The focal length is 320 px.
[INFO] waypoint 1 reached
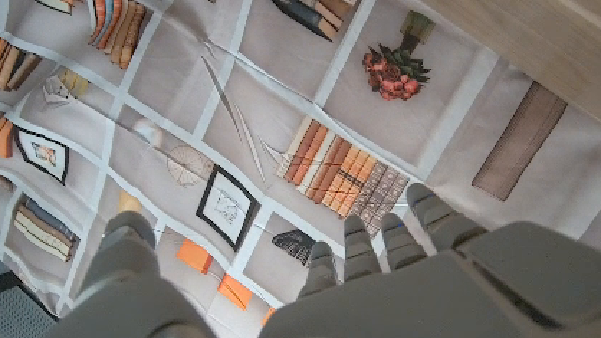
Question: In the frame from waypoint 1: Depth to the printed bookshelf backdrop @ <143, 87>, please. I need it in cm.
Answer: 58.2 cm

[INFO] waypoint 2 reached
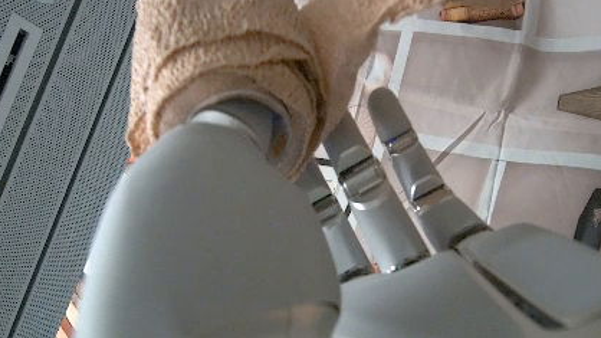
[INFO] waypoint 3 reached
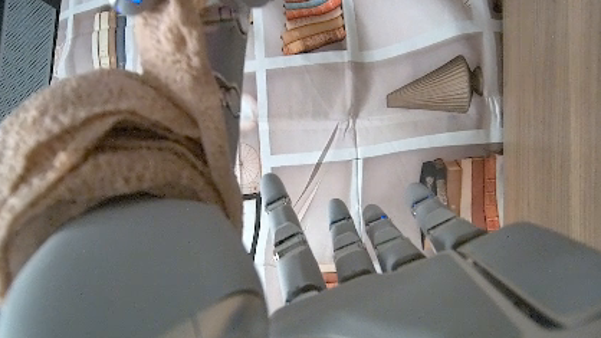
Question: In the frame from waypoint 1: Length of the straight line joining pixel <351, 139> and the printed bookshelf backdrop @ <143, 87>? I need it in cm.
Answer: 37.6 cm

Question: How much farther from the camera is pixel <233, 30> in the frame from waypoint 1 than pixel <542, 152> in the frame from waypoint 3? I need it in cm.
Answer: 20.7 cm

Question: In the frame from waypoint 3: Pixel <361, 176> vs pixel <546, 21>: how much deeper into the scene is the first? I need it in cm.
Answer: 15.8 cm

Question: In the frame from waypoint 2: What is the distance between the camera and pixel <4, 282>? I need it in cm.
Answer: 112.5 cm

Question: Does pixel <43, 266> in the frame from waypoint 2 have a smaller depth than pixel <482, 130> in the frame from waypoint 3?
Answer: No

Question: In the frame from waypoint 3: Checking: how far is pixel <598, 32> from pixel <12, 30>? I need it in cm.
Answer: 169.1 cm

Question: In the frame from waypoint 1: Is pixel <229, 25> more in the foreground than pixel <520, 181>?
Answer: No

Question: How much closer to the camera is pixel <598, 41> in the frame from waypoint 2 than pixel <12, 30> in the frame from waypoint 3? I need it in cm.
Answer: 85.1 cm

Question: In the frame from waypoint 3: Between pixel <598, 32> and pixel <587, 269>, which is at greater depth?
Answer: Pixel <598, 32>

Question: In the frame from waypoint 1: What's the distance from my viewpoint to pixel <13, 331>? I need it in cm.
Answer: 124.7 cm

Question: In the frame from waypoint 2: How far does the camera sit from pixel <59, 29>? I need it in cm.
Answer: 112.6 cm

